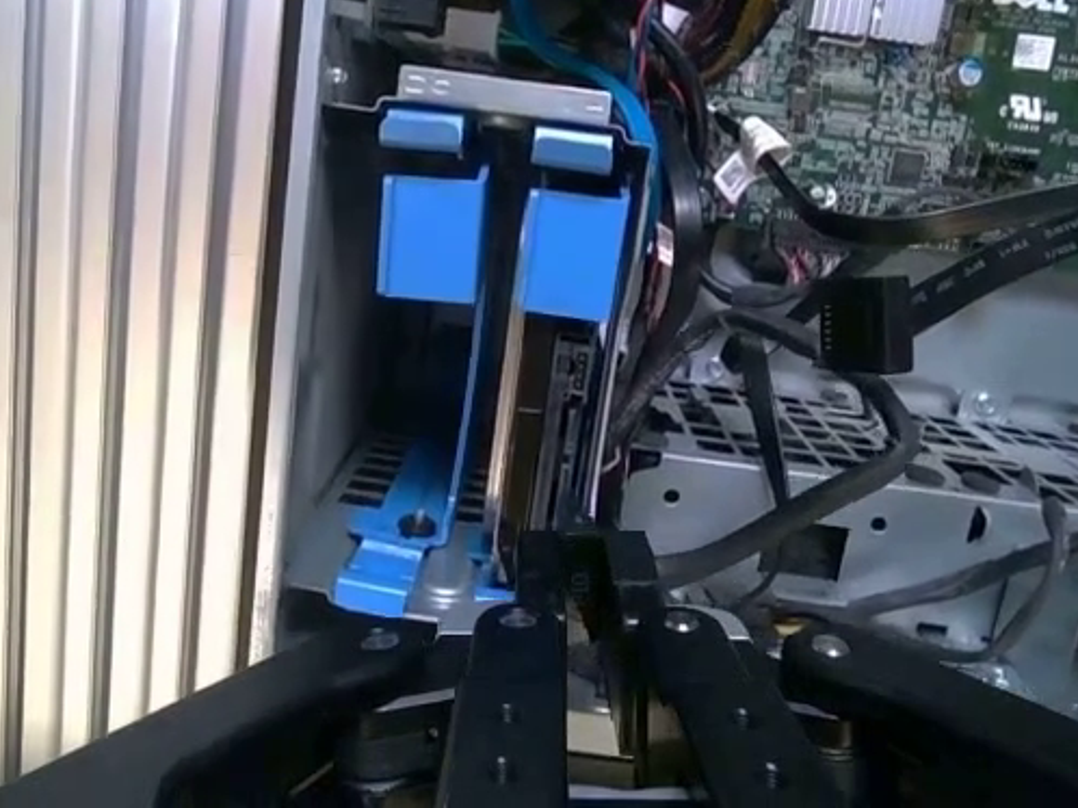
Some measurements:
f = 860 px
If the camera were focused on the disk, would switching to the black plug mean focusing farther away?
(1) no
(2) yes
(1)
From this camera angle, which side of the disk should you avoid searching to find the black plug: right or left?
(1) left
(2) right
(1)
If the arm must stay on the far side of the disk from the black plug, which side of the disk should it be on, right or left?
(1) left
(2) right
(1)
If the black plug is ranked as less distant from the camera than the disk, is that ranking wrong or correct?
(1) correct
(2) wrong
(1)
